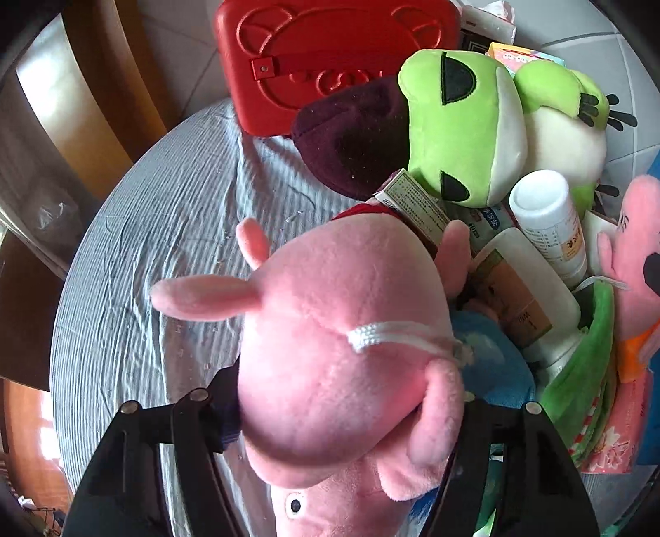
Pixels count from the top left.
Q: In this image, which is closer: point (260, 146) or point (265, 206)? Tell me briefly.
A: Point (265, 206), I think.
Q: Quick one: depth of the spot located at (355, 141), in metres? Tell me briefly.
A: Looks like 0.17 m.
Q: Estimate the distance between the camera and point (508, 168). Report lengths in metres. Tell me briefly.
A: About 0.12 m from the camera.
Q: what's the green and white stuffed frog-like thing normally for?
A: playing or cuddling
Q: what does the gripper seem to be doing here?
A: picking up or placing a pink plush toy
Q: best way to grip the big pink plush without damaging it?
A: gently squeeze its soft body
